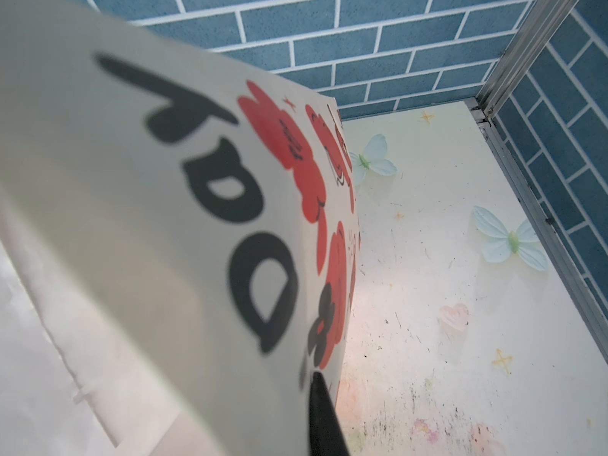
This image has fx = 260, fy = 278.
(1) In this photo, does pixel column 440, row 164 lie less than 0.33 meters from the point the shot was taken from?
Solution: No.
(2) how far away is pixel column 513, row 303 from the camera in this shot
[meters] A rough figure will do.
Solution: Maybe 0.34 meters.
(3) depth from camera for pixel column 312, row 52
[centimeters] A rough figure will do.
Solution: It's roughly 37 centimeters from the lens.
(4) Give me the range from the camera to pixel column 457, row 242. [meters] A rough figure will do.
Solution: I'd estimate 0.37 meters.
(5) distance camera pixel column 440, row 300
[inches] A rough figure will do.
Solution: Around 13 inches.
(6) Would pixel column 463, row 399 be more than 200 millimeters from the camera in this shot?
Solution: Yes.
